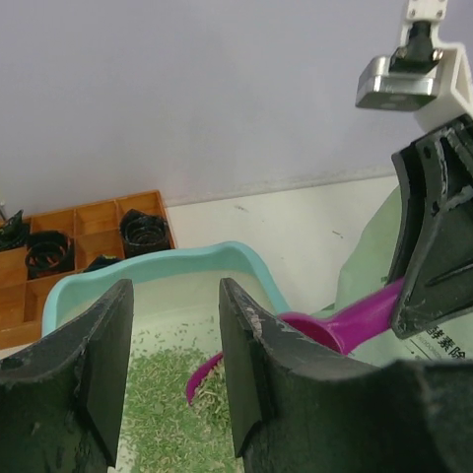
Q1. Does the end effector need a leftward or rightward shift to align with the magenta scoop at 364,319?
[A] left
[B] right
A1. [B]

Q2. In gripper-forward terms, how far away is the magenta scoop at 364,319 from the tips?
[A] 8cm
[B] 13cm
[C] 3cm
[D] 5cm
A2. [C]

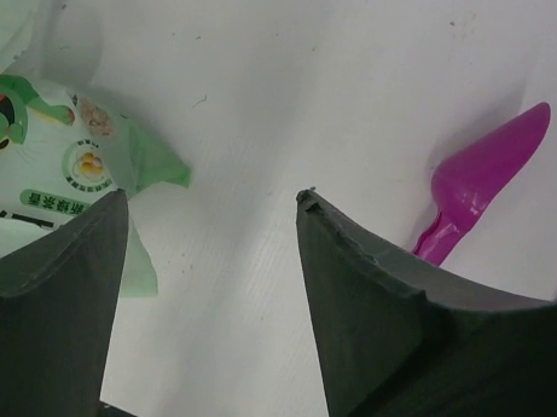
Q3. Does the end effector need a leftward or rightward shift to align with the magenta plastic scoop?
[A] right
[B] left
A3. [A]

Q4. In gripper-forward terms, how far away is the magenta plastic scoop from the tips?
[A] 21cm
[B] 6cm
[C] 9cm
[D] 14cm
A4. [D]

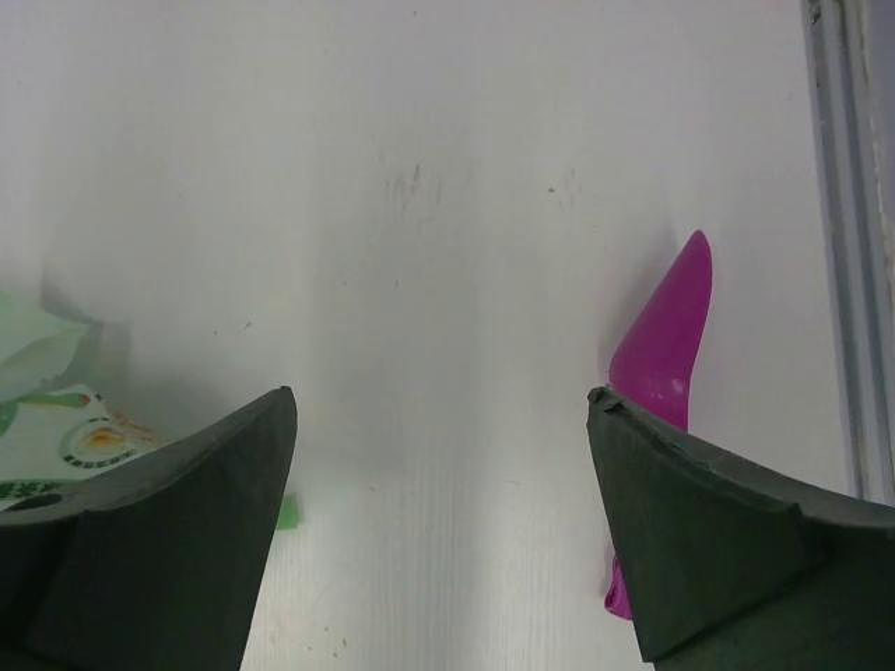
Q5. Does the end effector need a leftward or rightward shift to align with the magenta plastic scoop?
[A] right
[B] left
A5. [A]

Q6. In gripper-forward terms, how far away is the magenta plastic scoop from the tips?
[A] 10cm
[B] 6cm
[C] 4cm
A6. [A]

